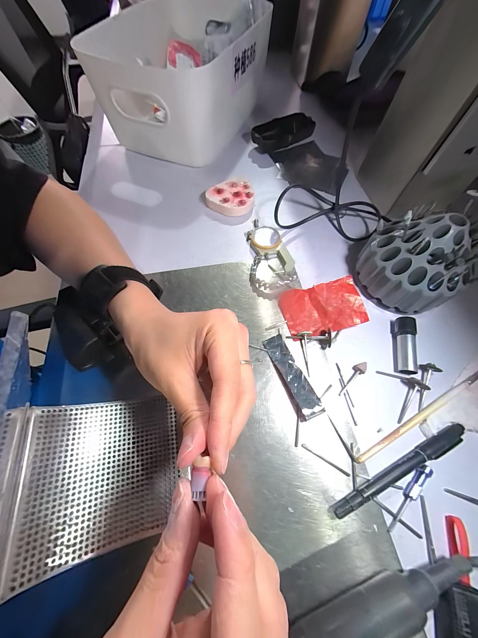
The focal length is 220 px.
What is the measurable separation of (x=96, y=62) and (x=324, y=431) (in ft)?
1.64

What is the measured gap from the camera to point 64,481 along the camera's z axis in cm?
15.5

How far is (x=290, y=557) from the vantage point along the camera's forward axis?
17.1 centimetres

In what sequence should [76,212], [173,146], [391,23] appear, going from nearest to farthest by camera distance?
[391,23] → [76,212] → [173,146]

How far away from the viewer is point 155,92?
28.5cm

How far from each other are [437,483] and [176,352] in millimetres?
247

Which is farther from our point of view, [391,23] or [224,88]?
[224,88]

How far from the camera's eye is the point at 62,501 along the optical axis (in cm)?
15.1

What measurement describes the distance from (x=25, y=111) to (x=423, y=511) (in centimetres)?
229.4

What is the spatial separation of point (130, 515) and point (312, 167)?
49.9cm

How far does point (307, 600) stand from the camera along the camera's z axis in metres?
0.16

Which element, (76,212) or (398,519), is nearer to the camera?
(398,519)

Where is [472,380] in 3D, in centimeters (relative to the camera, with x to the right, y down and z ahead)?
(23.5, 6.2, 22.6)

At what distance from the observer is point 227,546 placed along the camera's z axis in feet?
0.29

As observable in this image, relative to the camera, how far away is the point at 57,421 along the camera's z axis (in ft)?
0.54

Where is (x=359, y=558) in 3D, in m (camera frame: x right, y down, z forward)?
(0.092, 0.183, 0.171)

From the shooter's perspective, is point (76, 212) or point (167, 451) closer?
point (167, 451)

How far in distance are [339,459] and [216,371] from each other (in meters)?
0.15

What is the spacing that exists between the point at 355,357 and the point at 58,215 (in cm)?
34.0

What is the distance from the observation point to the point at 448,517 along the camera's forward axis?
0.18 meters

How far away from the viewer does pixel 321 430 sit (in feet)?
0.68

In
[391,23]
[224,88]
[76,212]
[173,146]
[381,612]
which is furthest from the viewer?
[173,146]

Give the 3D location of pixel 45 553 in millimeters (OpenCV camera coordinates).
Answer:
(-118, 143, 136)
